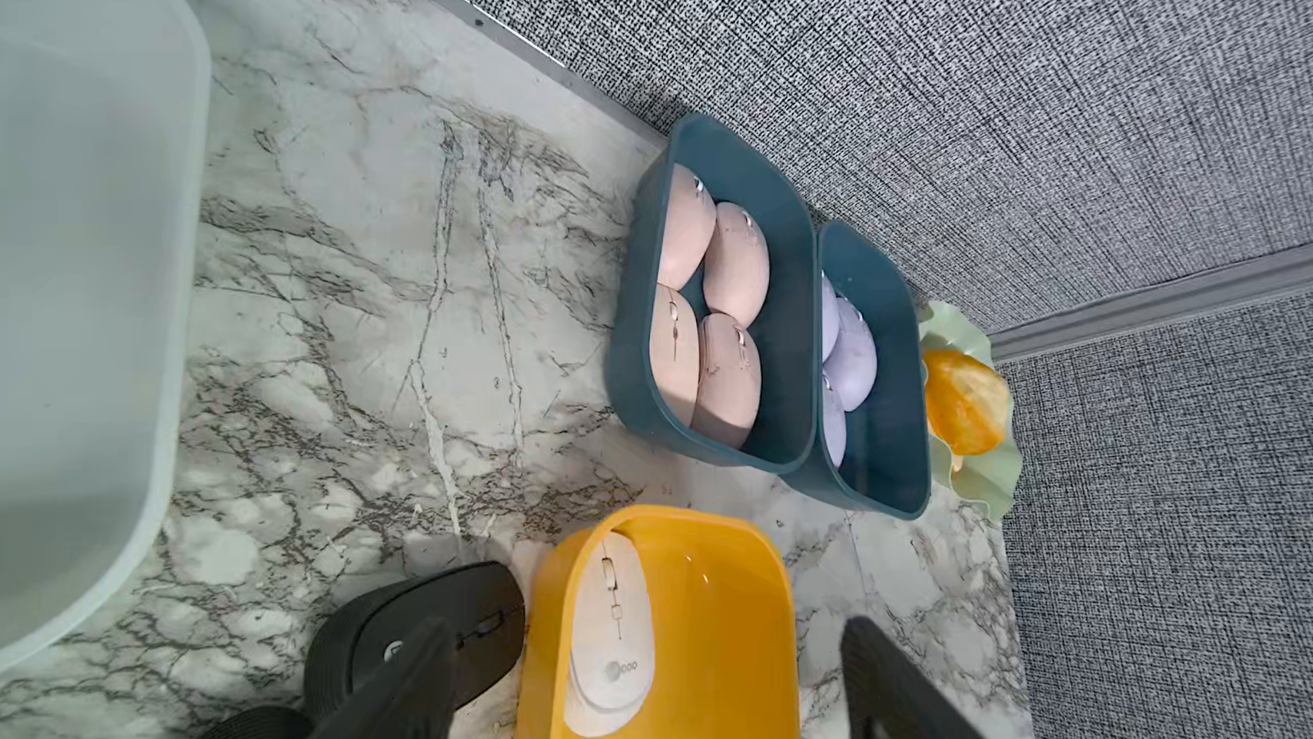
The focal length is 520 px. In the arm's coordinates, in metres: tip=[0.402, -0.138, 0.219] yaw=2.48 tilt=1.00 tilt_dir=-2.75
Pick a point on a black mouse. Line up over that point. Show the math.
Black mouse: at (476, 598)
Where the gripper would land: (389, 590)
Offset right in the image ≈ 0.040 m
Offset up in the image ≈ -0.004 m
Image right, in the arm's axes = (cos(yaw), sin(yaw)) = (cos(2.48), sin(2.48)) = (-0.789, 0.614)
Image up, in the arm's axes = (-sin(yaw), cos(yaw)) = (-0.614, -0.789)
Move = offset right × image right + offset up × image up = 0.040 × (-0.789, 0.614) + (-0.004) × (-0.614, -0.789) = (-0.029, 0.028) m
Goal = tip + move = (0.402, -0.138) + (-0.029, 0.028) = (0.373, -0.110) m
Length of the move = √((-0.029)² + 0.028²) = 0.040 m
Lined up to begin with (within 0.02 m)? 0.040 ≥ 0.02, so no
